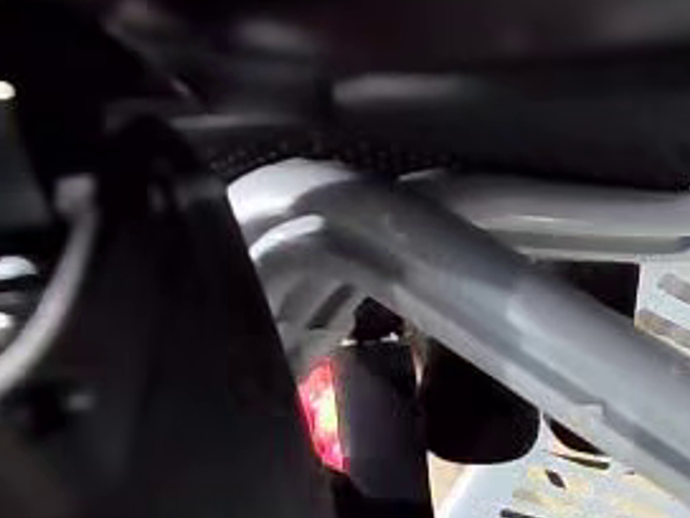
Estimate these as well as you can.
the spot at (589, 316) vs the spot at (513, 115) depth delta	20 millimeters
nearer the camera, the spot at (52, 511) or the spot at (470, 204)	the spot at (52, 511)
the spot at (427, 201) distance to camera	82 millimeters
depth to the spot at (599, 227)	88 millimeters
